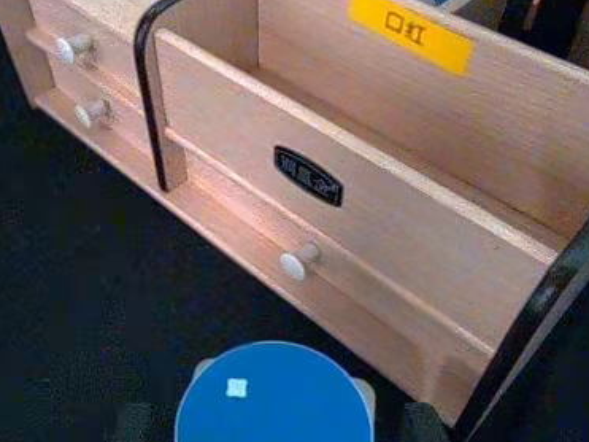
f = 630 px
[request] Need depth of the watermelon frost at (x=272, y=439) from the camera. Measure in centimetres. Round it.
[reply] 16 cm
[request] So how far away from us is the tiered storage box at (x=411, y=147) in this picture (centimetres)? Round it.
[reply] 25 cm
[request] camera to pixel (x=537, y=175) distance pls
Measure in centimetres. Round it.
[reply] 22 cm
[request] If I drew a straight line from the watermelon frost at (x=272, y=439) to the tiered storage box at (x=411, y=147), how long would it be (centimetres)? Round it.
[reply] 14 cm
